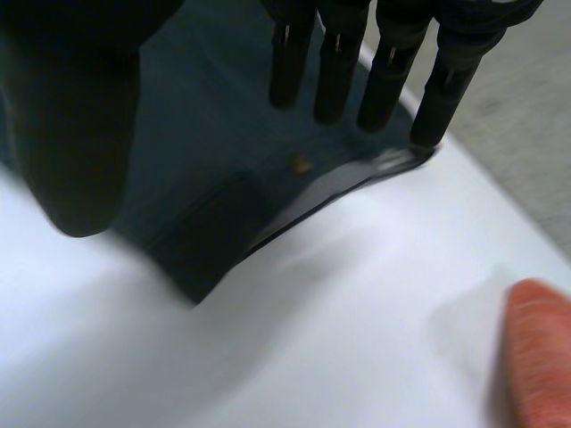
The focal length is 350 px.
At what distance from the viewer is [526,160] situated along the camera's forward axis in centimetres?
53.0

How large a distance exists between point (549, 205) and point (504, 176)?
0.07 metres

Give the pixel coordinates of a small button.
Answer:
(302, 162)

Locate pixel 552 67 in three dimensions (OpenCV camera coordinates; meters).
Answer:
(0.371, -0.198, 0.478)

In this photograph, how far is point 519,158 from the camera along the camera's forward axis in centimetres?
53.4

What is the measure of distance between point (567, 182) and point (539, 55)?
0.18 meters

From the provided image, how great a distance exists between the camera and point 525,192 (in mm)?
544

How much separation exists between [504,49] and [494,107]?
0.08 m

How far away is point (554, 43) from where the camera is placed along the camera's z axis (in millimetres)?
470

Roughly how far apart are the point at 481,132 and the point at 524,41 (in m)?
0.13

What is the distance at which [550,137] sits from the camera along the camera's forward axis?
19.75 inches

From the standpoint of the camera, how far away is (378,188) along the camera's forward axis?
1.183ft

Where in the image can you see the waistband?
(294, 191)

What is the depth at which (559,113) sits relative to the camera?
0.49 meters

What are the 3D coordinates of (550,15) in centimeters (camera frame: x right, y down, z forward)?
(35.8, -26.1, 46.6)

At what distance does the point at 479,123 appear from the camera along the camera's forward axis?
55.7cm
